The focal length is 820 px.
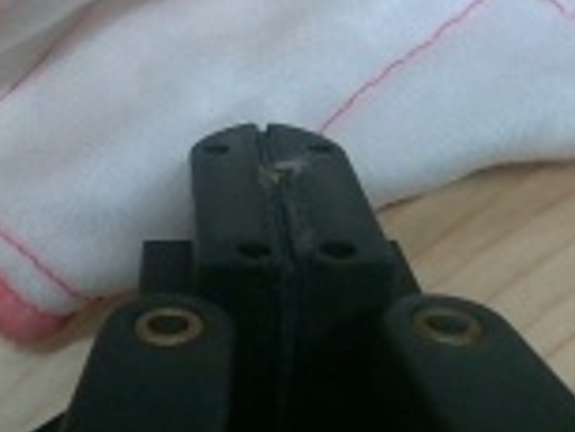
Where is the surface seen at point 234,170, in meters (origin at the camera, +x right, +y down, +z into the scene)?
(-0.006, -0.005, 0.092)

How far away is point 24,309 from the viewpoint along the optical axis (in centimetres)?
10.7

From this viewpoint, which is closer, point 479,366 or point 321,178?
point 479,366

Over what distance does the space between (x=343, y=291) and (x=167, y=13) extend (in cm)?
5.3

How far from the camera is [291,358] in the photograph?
79 mm

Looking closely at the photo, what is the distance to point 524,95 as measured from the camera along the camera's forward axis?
0.121 metres

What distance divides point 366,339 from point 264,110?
37 mm

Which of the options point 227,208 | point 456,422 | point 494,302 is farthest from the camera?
point 494,302

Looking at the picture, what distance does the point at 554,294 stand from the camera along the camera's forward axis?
0.377ft

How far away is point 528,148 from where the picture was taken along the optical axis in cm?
12.1

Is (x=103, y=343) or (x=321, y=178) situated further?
(x=321, y=178)

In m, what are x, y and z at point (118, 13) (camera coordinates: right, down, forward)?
(-0.024, -0.028, 0.111)

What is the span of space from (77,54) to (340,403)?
0.193ft

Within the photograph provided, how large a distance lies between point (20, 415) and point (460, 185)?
0.067 meters

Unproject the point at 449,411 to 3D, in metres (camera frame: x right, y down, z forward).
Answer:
(0.012, 0.015, 0.064)

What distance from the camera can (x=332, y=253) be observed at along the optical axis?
80mm

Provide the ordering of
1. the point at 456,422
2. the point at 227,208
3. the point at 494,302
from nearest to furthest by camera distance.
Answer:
the point at 456,422, the point at 227,208, the point at 494,302

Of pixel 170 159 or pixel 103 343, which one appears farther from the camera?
pixel 170 159

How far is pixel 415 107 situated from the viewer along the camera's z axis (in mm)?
105

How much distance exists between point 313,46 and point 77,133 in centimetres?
3.4

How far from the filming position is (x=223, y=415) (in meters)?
0.062

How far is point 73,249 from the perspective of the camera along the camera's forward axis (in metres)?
0.097
